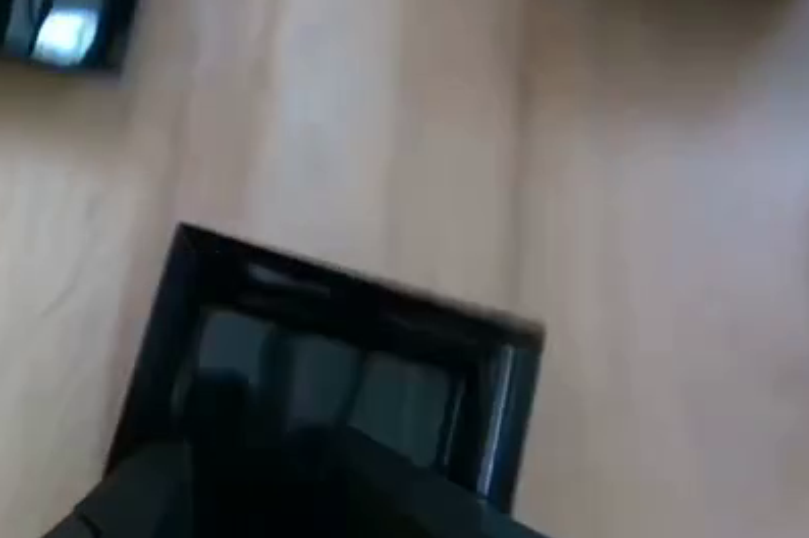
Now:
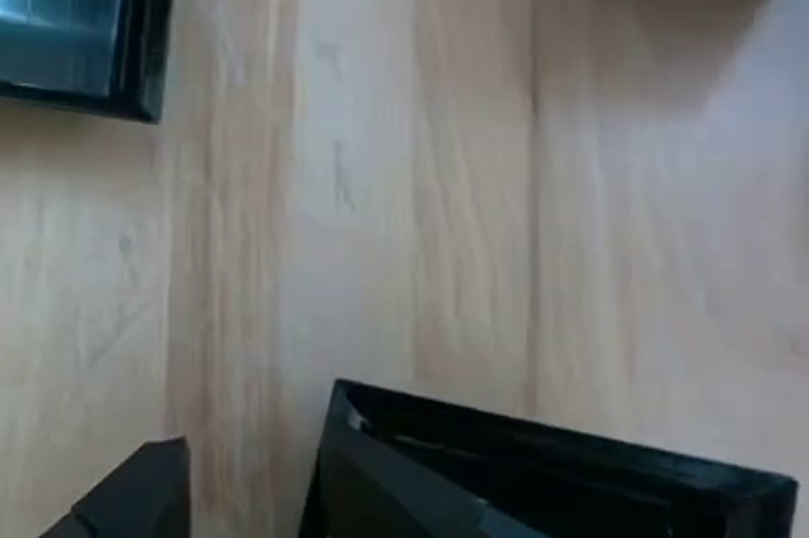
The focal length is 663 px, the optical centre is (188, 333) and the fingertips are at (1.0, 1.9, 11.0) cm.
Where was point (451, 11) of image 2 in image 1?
[440, 7]
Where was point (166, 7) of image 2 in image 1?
out of view
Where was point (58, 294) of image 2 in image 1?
[22, 246]
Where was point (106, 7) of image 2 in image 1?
out of view
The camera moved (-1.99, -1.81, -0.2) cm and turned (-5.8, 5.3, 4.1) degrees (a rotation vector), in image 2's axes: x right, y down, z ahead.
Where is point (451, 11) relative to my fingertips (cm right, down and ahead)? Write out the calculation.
Same point in image 1: (440, 7)
Lens distortion: small
Without the rotation = (440, 7) rotated by (5.8, -5.3, -4.1) degrees = (358, -86)
Disparity in y = -86 − 11 = -97 px
Pixels from centre = -86 − 333 = -419 px
Depth = (focal length × move down − pixels from centre × move ahead) / disparity = (663 × (-1.81) − (-419) × (-0.2)) / (-97) = (-1200.03 − 83.8) / (-97) = -1283.83 / (-97) = 13.2 cm
Right of the camera = (x − centre x) × depth / focal length = (451 − 188) × 13.2 / 663 = 5.2 cm
Down from the camera = (y − centre y) × depth / focal length = (11 − 333) × 13.2 / 663 = -6.4 cm
Offset = (right, down, depth) − fingertips = (5.2, -6.4, 13.2) − (1.0, 1.9, 11.0) = (4.2, -8.3, 2.2) cm
Between the fingers? no
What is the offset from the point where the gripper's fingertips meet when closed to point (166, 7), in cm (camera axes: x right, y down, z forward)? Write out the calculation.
Same point in image 1: out of view, so can't triangulate
Estimated depth ≈ 11.4 cm
Right of the camera = (x − centre x) × depth / focal length = (166 − 188) × 11.4 / 663 = -0.4 cm
Down from the camera = (y − centre y) × depth / focal length = (7 − 333) × 11.4 / 663 = -5.6 cm
Offset = (right, down, depth) − fingertips = (-0.4, -5.6, 11.4) − (1.0, 1.9, 11.0) = (-1.4, -7.5, 0.4) cm
Between the fingers? no
